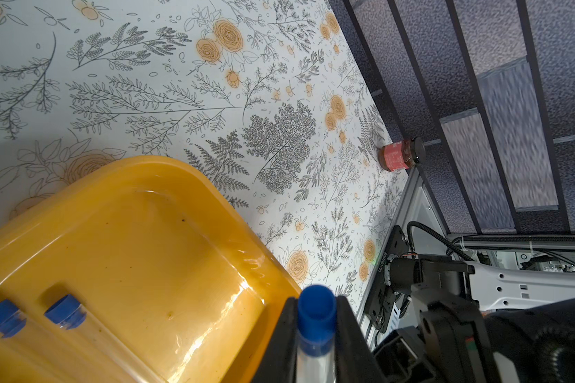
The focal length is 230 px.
How wide is the red-labelled jar where the fingers would close on it (centimetres)?
About 5.4 cm, judging by the image.
Identify whichever of the outer tube near (317, 304) and the red-labelled jar lies farther from the camera.
the red-labelled jar
Estimate, in the real 3D scene, the distance from the red-labelled jar near (400, 155) to the outer tube near (317, 304). Answer in centimetres.
It's about 44.3 cm.
